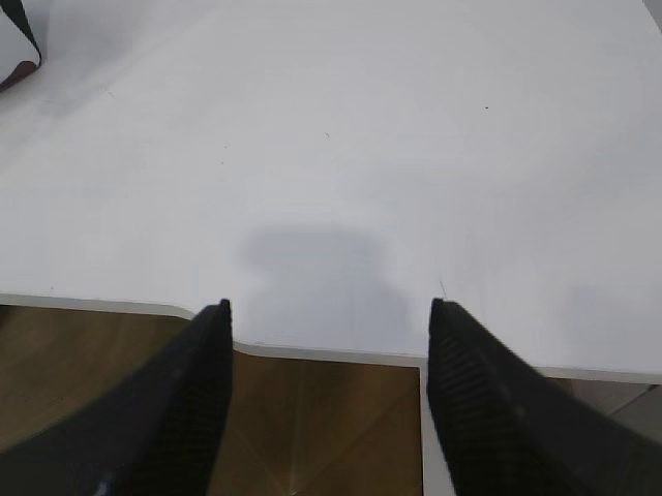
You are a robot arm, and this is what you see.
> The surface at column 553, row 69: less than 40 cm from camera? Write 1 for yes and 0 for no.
0
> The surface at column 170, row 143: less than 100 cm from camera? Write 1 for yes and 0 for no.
1
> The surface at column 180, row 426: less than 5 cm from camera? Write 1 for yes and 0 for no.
0
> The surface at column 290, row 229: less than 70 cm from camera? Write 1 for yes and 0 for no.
1
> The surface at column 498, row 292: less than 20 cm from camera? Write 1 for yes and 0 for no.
0
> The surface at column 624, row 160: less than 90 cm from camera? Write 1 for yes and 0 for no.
1
